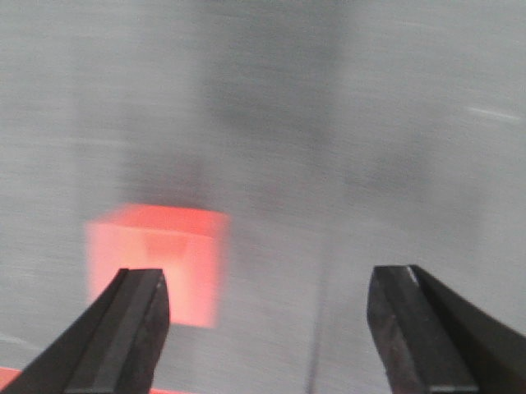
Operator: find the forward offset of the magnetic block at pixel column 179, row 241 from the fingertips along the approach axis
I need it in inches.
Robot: About 2.1 in.
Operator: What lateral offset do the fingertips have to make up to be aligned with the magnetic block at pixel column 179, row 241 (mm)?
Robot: 35 mm to the left.
